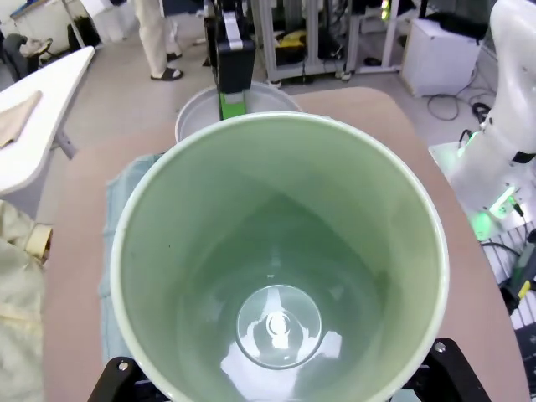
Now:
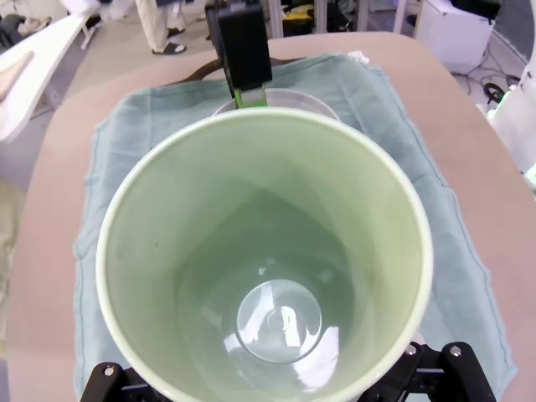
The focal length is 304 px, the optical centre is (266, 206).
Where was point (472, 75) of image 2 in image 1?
[461, 96]
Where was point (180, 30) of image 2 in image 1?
[177, 55]
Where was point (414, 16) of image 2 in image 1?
[405, 37]
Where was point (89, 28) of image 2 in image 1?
hidden
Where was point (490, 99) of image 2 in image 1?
[477, 119]
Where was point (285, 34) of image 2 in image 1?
[278, 62]
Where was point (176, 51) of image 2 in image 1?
[173, 76]
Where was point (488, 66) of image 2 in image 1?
[477, 85]
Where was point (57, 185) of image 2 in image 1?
[78, 234]
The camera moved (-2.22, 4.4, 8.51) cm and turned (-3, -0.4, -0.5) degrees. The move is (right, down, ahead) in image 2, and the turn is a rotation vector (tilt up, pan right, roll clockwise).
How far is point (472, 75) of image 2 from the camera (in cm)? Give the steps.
In image 1: (461, 96)
Lens distortion: too large to triangulate
Depth ≈ 173.3 cm
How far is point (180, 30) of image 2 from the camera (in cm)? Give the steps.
In image 1: (177, 55)
Lens distortion: too large to triangulate
Depth ≈ 212.6 cm
